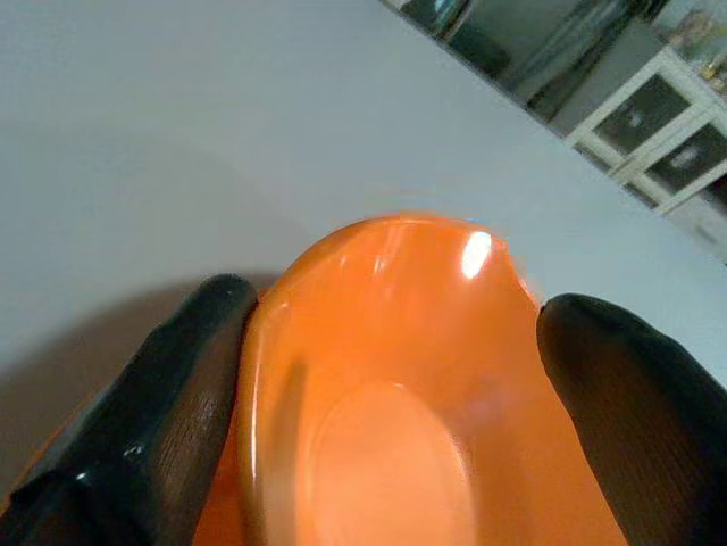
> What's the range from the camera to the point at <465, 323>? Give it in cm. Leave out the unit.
18.7
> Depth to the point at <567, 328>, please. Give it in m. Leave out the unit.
0.094
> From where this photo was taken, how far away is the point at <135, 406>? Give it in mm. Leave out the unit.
60
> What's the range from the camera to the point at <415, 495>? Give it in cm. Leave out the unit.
17.4
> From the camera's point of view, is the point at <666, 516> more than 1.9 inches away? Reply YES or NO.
YES
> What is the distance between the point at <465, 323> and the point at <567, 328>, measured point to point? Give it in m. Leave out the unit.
0.093
